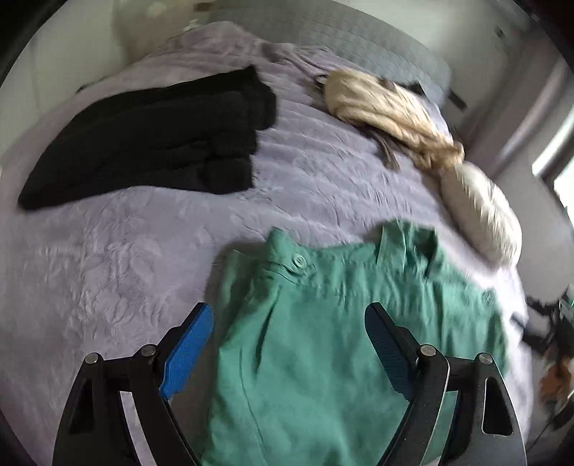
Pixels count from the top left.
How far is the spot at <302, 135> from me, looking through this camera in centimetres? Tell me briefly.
It's 41.1 cm away.

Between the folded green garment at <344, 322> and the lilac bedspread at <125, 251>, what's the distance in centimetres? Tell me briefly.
About 24.0 cm, straight-line.

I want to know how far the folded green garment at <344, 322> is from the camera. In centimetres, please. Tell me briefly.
Its depth is about 22.1 cm.

